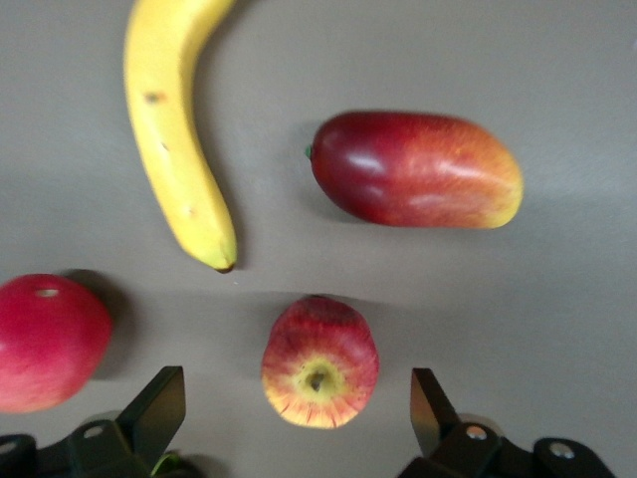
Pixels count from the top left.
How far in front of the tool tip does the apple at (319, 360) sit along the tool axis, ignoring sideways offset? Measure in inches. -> 1.6 in
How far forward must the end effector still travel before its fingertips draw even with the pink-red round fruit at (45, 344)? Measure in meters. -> 0.045 m
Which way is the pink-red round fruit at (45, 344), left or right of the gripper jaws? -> left
